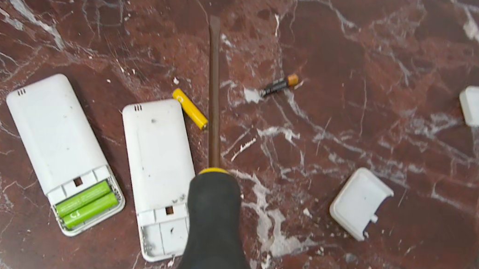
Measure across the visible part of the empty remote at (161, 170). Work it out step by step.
Actual size ≈ 12.8 cm
Endpoints: (152, 102), (174, 256)
Size in pixels = √((174 - 152)² + (256 - 102)²) = 156 px
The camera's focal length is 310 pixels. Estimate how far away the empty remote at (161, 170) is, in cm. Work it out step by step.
Depth = focal length · actual size / size in pixels = 310 · 12.8 / 156 = 25.4 cm
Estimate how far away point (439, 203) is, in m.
0.304
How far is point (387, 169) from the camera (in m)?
0.309
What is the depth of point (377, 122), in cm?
32.4
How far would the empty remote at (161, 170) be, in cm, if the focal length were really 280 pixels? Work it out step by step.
Depth = focal length · actual size / size in pixels = 280 · 12.8 / 156 = 23.0 cm
